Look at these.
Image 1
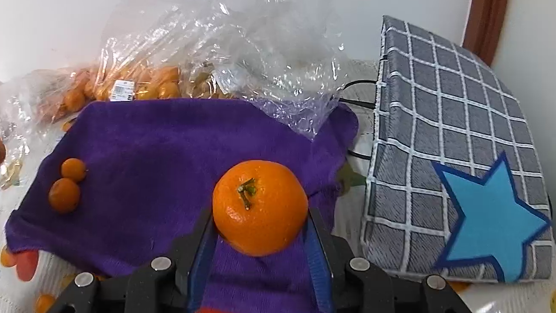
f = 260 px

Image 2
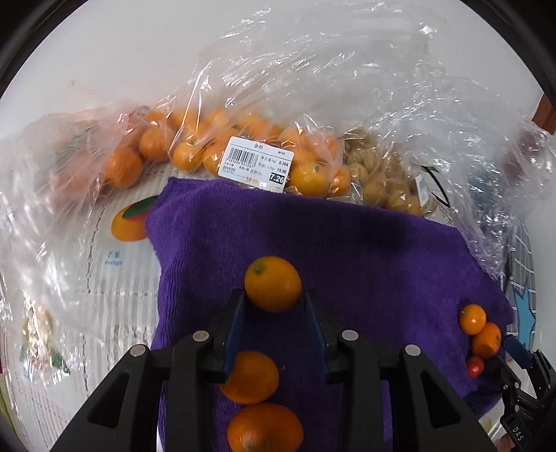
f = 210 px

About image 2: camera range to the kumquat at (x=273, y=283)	0.11 m
